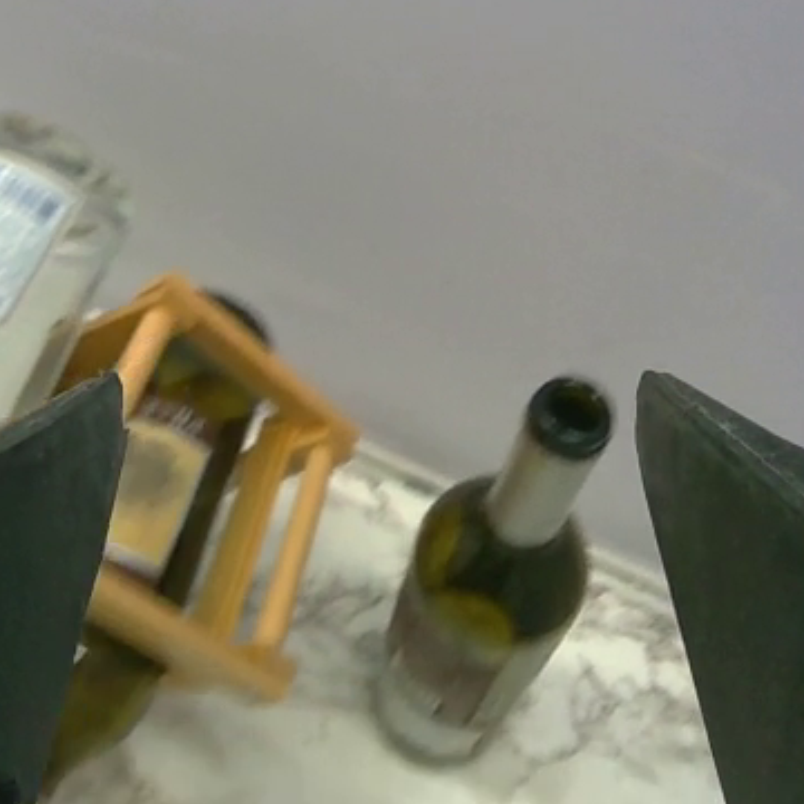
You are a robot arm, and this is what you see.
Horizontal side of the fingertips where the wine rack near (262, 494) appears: left
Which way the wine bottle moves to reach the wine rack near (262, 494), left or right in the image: left.
